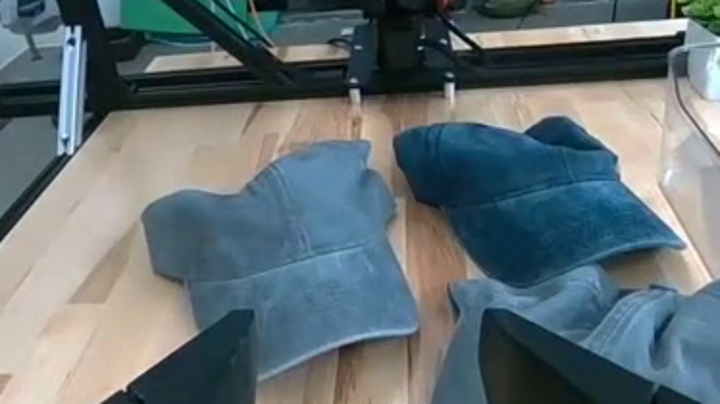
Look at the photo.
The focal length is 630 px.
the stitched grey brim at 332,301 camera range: 38.3 centimeters.
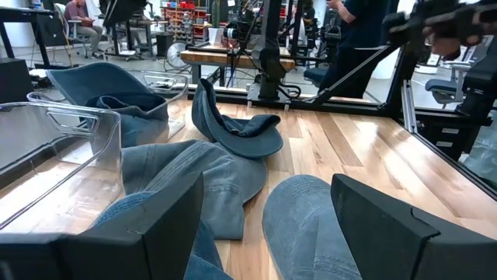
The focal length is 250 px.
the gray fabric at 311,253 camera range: 20.9 centimeters.
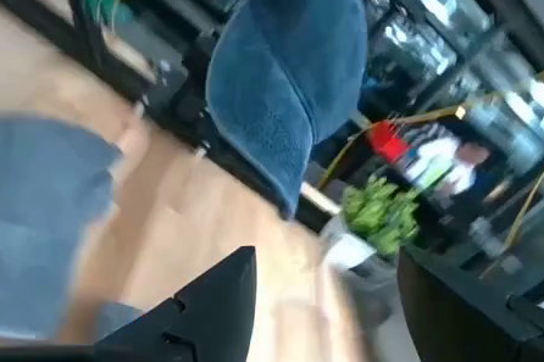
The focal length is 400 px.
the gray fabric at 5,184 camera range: 25.4 centimeters.
